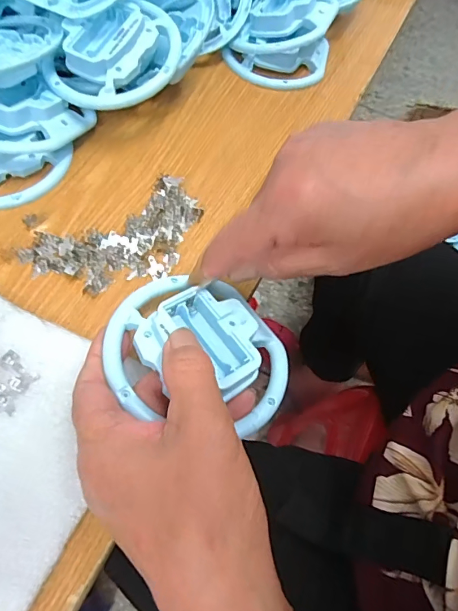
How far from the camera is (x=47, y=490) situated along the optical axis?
0.221m

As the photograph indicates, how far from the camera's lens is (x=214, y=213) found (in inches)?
12.69

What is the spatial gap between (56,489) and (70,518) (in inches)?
0.63

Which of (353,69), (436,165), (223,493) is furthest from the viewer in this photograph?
(353,69)

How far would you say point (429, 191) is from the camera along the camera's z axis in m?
0.194

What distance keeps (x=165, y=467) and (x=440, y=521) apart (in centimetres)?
19.7

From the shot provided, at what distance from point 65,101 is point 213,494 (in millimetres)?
293

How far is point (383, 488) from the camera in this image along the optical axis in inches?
12.61

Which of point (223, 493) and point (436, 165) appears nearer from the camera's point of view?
point (223, 493)

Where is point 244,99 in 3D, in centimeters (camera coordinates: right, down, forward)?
(1.4, -18.6, 39.0)

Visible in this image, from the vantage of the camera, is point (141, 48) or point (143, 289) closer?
point (143, 289)

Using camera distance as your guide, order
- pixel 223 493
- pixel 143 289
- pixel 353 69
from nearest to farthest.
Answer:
pixel 223 493 < pixel 143 289 < pixel 353 69

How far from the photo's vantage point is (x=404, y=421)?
34.9cm

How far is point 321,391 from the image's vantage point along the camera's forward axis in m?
0.950

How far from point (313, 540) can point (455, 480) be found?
0.400 ft

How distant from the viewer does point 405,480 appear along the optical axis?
0.306 m

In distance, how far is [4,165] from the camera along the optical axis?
12.09 inches

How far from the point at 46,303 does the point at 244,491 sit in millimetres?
178

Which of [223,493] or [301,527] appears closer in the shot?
[223,493]

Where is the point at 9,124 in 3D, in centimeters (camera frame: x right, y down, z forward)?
(-15.6, -12.8, 30.1)

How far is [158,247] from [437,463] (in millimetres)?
236

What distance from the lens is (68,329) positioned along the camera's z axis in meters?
0.269

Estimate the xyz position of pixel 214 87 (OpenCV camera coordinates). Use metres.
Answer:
(-0.014, -0.198, 0.392)
